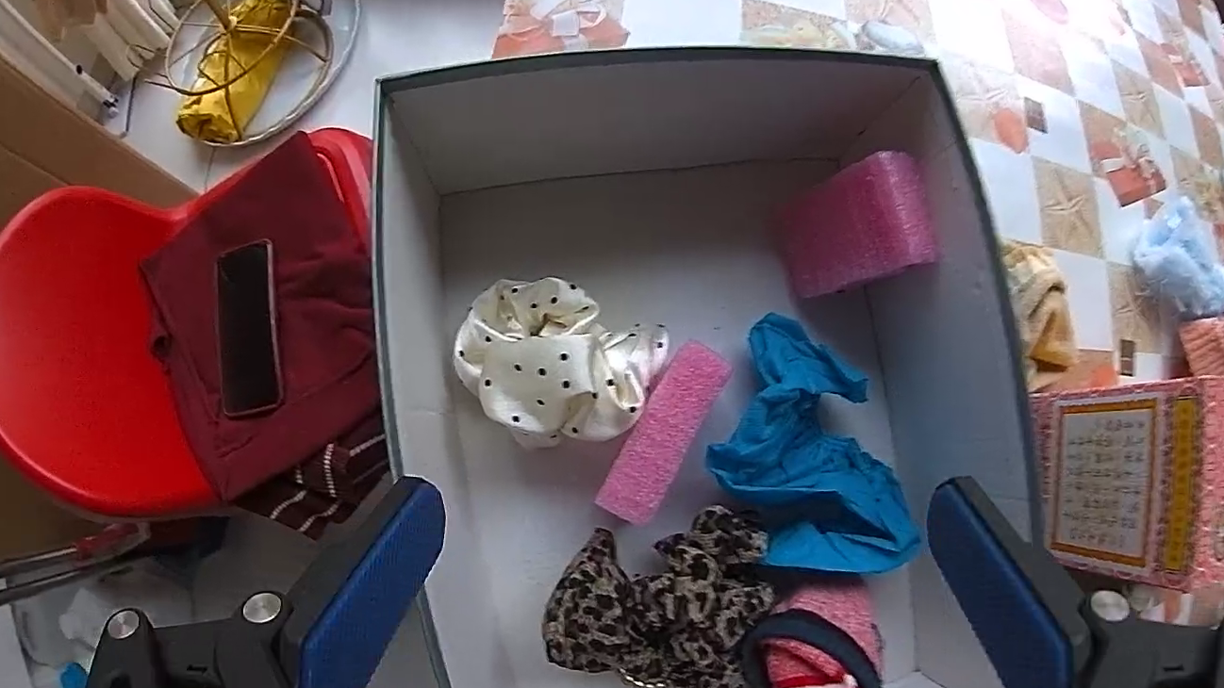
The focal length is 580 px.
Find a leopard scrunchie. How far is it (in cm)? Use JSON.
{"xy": [653, 609], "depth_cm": 19.5}
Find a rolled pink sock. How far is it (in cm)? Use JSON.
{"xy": [818, 656], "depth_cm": 18.7}
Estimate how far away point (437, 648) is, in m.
0.13
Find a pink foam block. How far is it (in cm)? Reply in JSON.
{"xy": [667, 429], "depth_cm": 20.5}
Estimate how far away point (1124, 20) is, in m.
0.38
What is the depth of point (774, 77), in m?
0.20
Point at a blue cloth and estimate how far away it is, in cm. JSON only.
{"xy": [807, 467], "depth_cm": 23.8}
